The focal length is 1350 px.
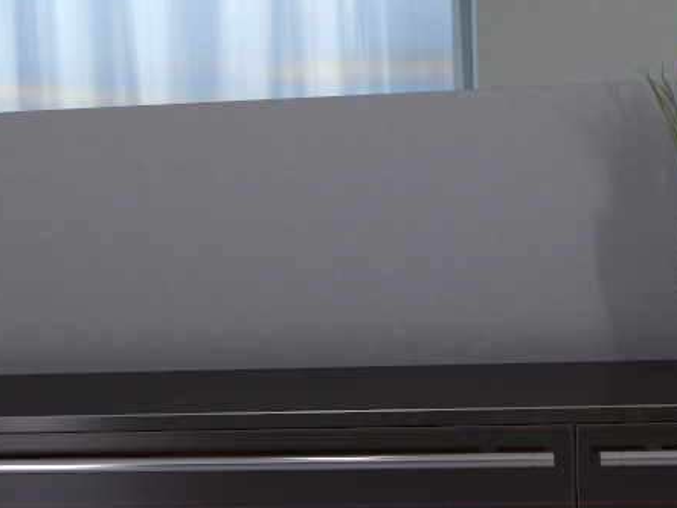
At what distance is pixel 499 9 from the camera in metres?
5.08

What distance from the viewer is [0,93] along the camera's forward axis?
5.18 m

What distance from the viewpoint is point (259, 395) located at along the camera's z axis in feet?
6.35

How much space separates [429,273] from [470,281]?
0.07 m

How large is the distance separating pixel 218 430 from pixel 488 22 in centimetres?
354

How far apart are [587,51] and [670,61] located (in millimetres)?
293

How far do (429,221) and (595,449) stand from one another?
0.58 meters

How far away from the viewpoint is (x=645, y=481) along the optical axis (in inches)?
70.0

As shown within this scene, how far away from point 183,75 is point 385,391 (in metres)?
3.37

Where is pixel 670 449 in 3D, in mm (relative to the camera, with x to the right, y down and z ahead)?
(419, 249, 1776)

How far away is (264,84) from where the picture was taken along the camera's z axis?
5143 millimetres

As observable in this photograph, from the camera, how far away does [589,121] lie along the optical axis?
2230 mm

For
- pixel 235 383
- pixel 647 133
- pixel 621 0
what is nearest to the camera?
pixel 235 383

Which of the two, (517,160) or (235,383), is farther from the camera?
(517,160)

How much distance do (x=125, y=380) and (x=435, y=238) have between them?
555 mm

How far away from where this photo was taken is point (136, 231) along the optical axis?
2.25 meters

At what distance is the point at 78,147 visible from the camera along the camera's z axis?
2.24m

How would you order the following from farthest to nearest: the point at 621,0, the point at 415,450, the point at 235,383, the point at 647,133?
the point at 621,0 > the point at 647,133 > the point at 235,383 > the point at 415,450

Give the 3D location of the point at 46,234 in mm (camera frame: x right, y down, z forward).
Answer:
(-493, -34, 2251)

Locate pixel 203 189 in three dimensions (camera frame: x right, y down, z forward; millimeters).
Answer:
(-225, -107, 2244)

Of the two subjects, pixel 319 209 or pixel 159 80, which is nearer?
pixel 319 209

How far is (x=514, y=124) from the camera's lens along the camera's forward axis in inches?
87.9
